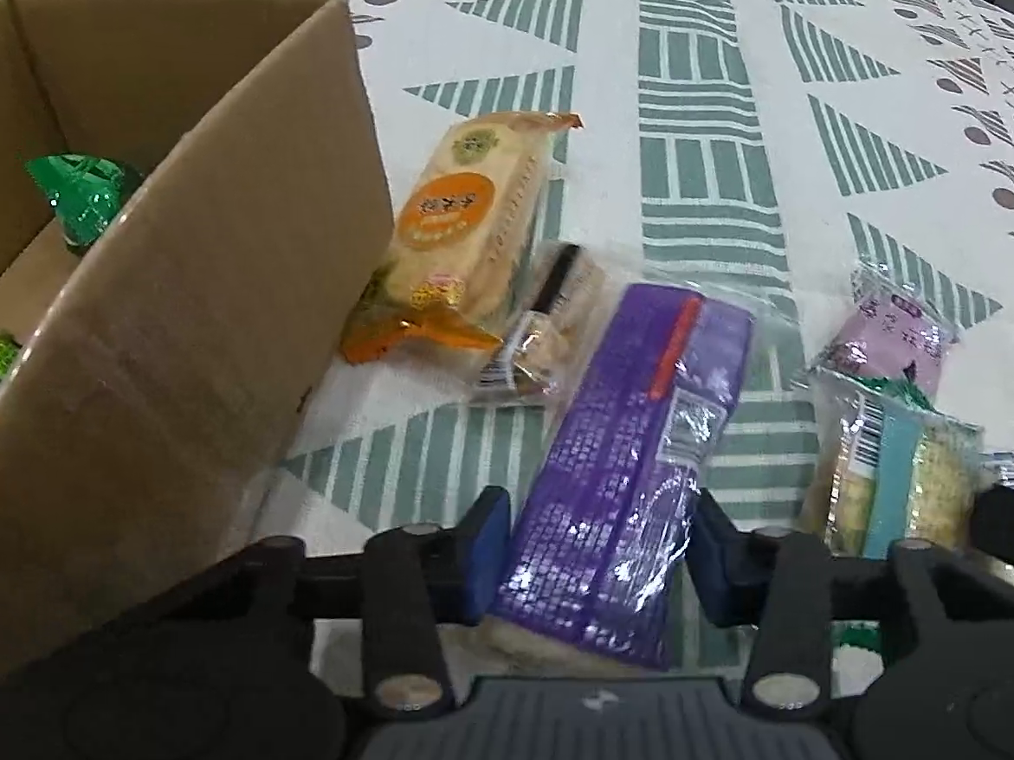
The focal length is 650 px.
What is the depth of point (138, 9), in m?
0.12
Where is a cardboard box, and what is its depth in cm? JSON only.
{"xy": [164, 378], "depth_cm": 9.2}
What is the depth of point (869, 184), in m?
0.26
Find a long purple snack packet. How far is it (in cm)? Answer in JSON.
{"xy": [602, 527], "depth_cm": 14.3}
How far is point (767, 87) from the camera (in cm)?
28.9
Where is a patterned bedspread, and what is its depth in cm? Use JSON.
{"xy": [794, 109], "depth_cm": 28.2}
